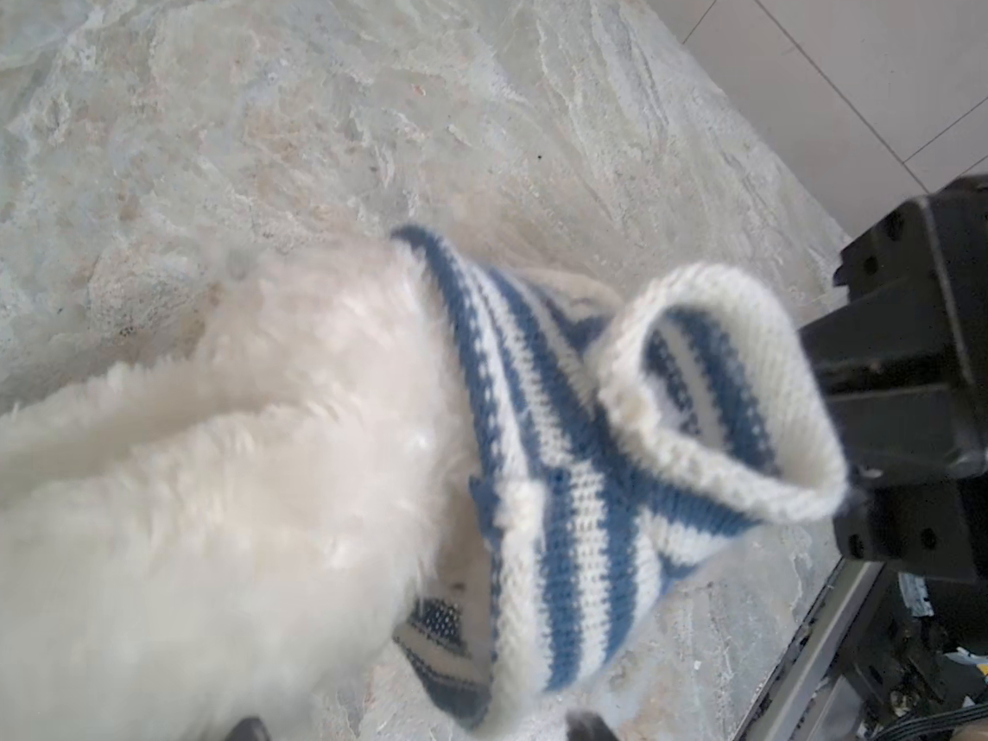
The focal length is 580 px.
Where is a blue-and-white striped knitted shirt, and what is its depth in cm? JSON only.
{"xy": [610, 479], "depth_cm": 11.2}
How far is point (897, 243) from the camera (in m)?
0.17
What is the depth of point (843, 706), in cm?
32.6
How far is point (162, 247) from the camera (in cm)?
29.0
